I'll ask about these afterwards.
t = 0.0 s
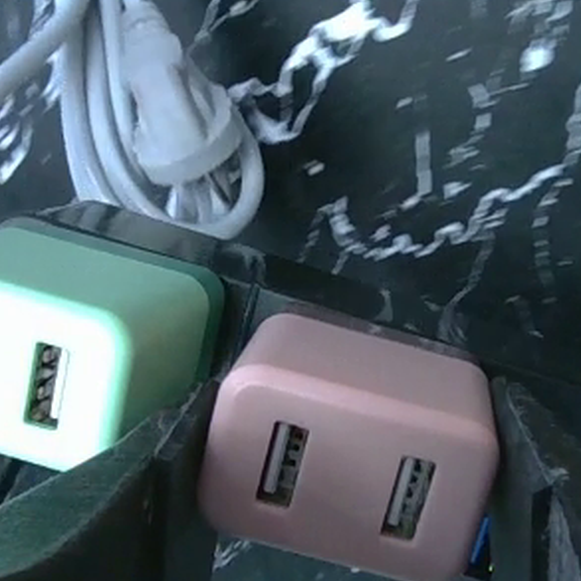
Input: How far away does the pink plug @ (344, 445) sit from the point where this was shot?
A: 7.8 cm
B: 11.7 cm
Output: B
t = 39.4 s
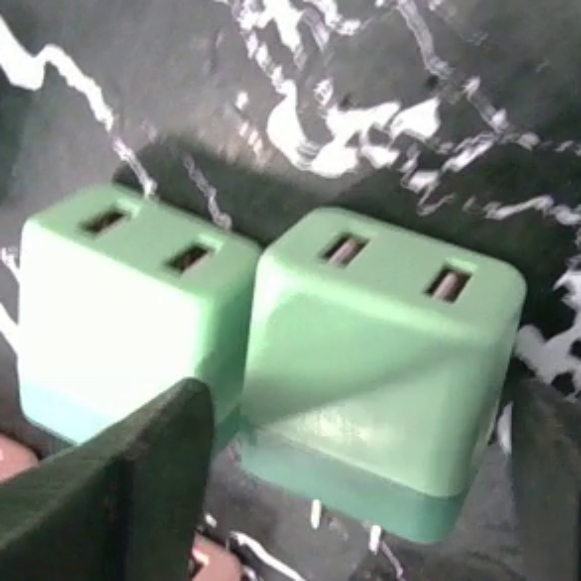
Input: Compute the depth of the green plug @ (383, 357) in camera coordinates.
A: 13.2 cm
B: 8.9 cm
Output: A
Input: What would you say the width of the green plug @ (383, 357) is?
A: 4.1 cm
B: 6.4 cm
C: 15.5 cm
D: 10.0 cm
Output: A
